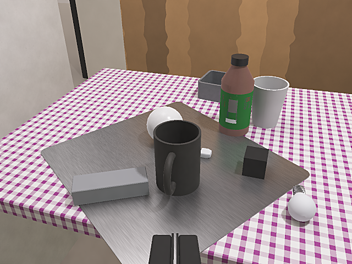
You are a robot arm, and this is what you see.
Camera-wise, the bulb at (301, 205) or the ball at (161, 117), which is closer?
The bulb, it seems.
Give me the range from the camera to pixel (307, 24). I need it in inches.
Looks like 34.3 in.
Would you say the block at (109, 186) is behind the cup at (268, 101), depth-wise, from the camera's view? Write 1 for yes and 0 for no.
0
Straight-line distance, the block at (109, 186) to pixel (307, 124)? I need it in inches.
roughly 16.5 in
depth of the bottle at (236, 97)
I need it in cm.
The depth is 57.1 cm.
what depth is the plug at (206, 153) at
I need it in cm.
I'd say 55.0 cm.
